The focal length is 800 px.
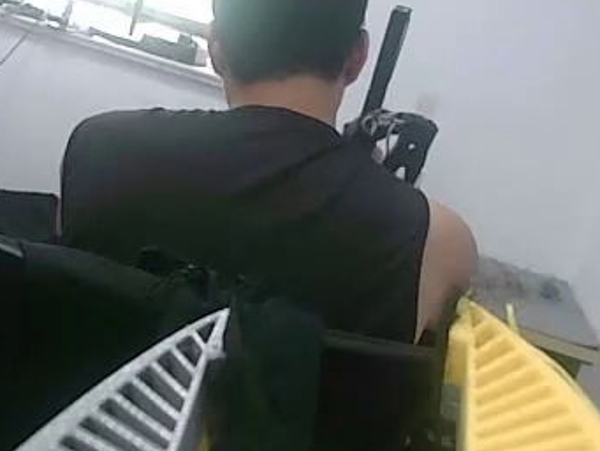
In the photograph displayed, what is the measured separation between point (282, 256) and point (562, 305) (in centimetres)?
140.4

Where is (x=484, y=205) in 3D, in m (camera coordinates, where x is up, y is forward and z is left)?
(0.058, 2.261, -0.528)

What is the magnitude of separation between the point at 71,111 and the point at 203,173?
203.5 cm

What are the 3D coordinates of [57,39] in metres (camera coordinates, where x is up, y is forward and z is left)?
(0.611, 2.619, 0.798)

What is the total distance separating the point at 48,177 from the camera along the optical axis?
267.6 cm

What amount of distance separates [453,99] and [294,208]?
1.624 m

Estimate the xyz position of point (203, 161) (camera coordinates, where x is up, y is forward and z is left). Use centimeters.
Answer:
(6.0, 74.7, 9.1)

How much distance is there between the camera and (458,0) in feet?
7.334

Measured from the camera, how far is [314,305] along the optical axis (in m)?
0.731

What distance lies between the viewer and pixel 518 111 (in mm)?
2218

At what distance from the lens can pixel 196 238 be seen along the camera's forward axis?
730mm

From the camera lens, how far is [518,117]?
2219 mm

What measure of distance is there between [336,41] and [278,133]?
14.6cm

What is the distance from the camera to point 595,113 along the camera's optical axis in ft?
7.084

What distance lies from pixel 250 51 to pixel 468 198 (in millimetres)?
1536

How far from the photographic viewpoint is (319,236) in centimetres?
73.4

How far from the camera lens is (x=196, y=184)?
2.421 feet

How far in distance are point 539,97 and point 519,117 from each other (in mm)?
75
